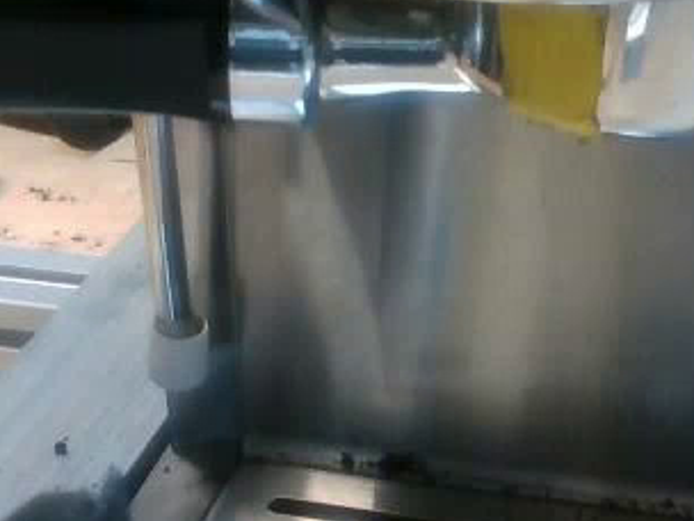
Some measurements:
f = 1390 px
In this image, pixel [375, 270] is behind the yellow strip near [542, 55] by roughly 9.7 cm.
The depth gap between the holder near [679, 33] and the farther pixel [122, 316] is 19.9 cm.
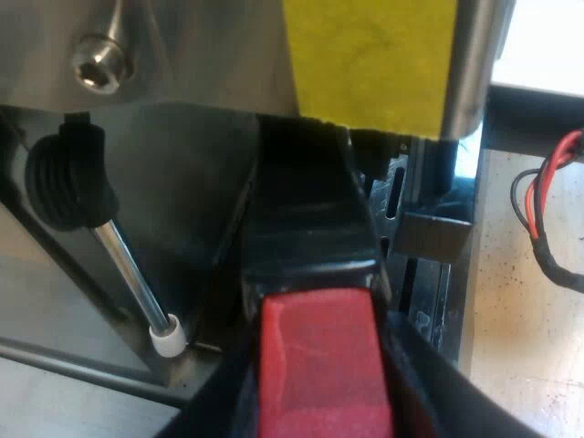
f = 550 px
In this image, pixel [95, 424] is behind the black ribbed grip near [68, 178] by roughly 9.9 cm.
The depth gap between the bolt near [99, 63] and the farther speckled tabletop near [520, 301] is 22.3 cm.
